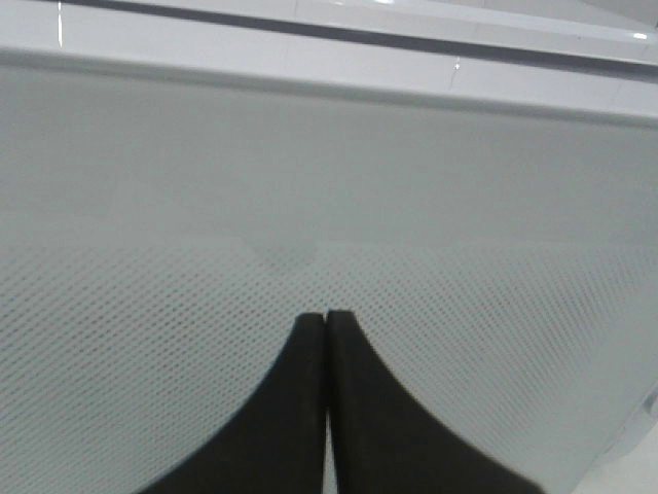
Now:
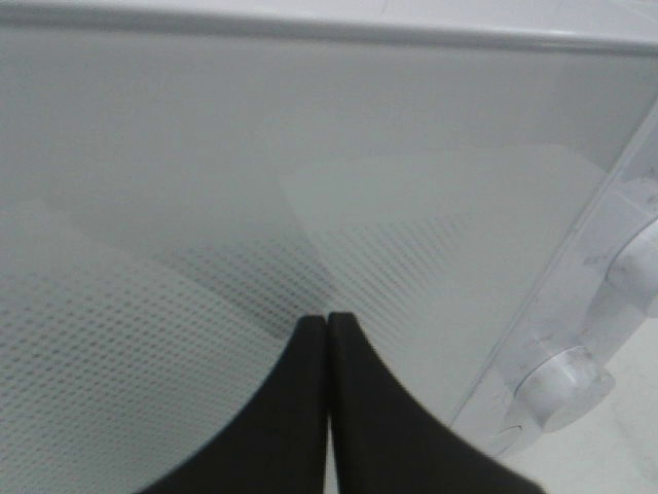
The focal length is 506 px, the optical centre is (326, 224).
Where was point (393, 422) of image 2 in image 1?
on the gripper
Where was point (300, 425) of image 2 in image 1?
on the gripper
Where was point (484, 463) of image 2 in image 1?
on the gripper
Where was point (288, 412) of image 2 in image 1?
on the gripper
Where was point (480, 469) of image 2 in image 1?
on the gripper
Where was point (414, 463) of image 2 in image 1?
on the gripper
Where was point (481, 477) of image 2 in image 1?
on the gripper
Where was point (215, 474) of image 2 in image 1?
on the gripper
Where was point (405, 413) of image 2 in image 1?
on the gripper
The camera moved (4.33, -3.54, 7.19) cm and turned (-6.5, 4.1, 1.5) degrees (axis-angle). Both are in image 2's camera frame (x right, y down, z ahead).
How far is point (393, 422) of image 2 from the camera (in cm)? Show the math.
In image 1: it moves with the camera, so can't triangulate
Depth ≈ 7.4 cm
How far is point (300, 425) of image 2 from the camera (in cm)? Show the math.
In image 1: it moves with the camera, so can't triangulate
Depth ≈ 7.4 cm
